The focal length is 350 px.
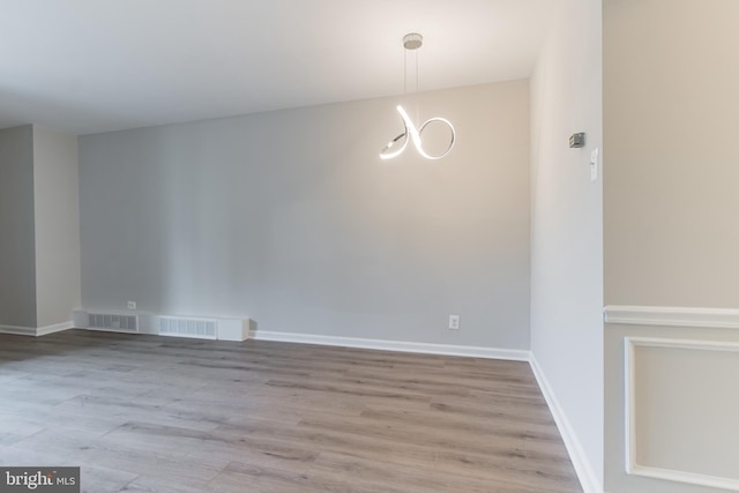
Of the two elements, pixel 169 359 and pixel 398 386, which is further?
pixel 169 359

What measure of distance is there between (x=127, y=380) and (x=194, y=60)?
8.87 feet

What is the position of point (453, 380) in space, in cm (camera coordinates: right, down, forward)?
(69, 110, 284)

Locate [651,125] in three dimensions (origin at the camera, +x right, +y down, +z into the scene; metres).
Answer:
(1.11, -0.48, 1.37)

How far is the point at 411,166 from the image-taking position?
3492 millimetres

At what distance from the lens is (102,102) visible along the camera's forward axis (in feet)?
11.9

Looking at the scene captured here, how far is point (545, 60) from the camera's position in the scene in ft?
8.29

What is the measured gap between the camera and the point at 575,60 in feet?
5.79

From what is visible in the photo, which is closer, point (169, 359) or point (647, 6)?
point (647, 6)

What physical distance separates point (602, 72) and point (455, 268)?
7.24 ft

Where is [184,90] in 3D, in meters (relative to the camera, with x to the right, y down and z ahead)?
(-1.81, -1.52, 3.38)

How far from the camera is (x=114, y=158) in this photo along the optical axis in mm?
4590

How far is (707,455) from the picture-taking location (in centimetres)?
135

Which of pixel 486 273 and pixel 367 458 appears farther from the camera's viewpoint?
pixel 486 273

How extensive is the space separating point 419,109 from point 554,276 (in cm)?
211

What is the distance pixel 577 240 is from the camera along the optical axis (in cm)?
175

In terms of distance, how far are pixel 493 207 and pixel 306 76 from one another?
210 centimetres

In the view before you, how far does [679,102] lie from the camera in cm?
135

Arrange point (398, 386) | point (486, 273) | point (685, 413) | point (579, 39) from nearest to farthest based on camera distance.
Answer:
point (685, 413)
point (579, 39)
point (398, 386)
point (486, 273)

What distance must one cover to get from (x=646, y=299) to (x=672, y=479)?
0.71 metres

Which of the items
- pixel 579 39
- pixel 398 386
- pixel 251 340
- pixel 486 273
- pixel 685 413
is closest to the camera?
pixel 685 413

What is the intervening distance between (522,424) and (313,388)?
150cm

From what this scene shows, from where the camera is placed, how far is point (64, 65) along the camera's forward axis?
2.86m
